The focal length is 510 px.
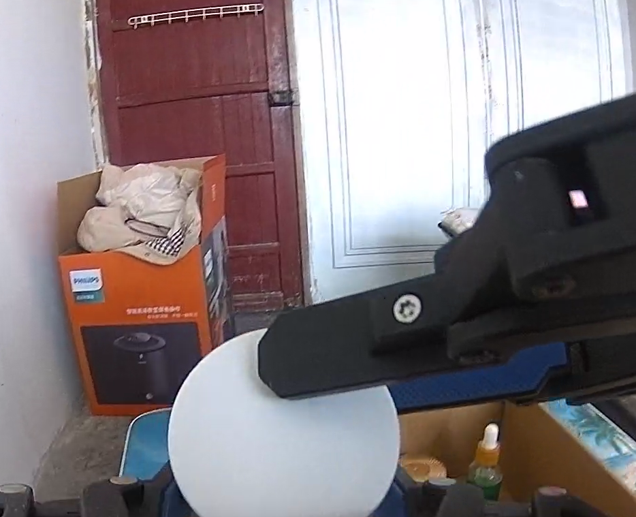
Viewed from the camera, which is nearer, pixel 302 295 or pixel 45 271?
pixel 45 271

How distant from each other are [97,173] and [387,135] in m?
1.20

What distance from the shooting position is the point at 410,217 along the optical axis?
2231 mm

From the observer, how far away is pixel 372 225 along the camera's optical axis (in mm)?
2224

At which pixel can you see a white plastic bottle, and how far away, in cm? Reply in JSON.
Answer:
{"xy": [284, 460], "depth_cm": 10.1}

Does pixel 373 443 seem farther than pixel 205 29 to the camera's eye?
No

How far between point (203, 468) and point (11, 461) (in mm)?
1268

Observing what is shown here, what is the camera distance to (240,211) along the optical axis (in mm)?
2151

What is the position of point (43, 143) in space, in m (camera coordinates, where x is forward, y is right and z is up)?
(1.456, -0.874, 0.405)

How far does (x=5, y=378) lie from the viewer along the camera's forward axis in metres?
1.08

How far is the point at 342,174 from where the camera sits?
2161 millimetres

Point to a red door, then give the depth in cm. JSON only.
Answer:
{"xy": [195, 11], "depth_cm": 192.6}

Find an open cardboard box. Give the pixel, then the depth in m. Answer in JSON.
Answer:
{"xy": [577, 460], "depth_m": 0.343}

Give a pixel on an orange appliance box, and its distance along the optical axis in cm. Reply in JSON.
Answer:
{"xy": [141, 338], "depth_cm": 138.9}

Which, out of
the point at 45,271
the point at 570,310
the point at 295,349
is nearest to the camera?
the point at 570,310

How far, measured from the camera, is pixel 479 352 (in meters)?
0.07

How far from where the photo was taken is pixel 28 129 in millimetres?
1341

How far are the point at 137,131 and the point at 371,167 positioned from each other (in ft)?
3.28

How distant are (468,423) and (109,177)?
1.43 meters

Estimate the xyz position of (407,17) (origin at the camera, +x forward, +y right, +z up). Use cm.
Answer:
(203.8, 40.0, 106.8)

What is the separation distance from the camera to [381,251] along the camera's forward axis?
88.71 inches
